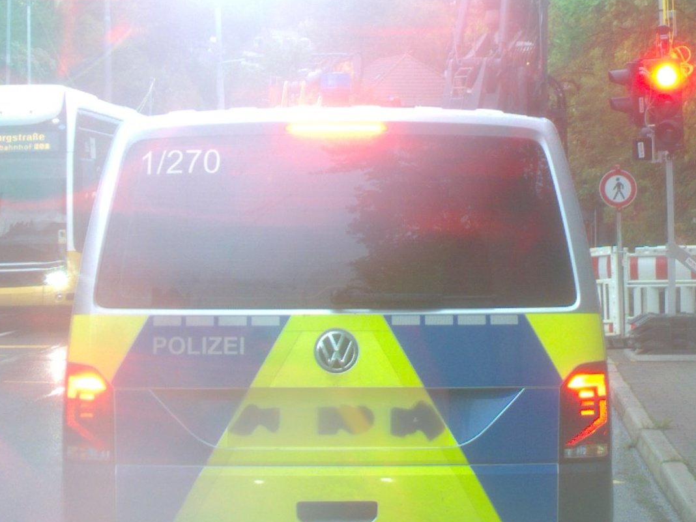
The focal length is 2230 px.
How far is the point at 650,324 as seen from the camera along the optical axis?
22.5m

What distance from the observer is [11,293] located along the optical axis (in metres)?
30.8

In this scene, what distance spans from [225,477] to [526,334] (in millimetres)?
1041

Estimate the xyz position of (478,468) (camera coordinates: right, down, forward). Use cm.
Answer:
(41, 65, 700)

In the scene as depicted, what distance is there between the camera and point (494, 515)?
22.9ft

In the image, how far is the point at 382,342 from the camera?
698 cm

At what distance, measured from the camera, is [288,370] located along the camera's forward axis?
700 cm

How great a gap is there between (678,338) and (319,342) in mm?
15620

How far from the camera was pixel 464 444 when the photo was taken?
7.02 m

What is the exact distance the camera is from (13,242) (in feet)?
101

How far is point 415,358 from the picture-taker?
23.0 feet

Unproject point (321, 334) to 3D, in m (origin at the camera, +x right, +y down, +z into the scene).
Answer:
(-0.08, 0.23, 6.97)

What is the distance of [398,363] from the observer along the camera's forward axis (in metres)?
7.00

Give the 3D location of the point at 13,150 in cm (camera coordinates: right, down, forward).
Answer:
(-466, -153, 3110)
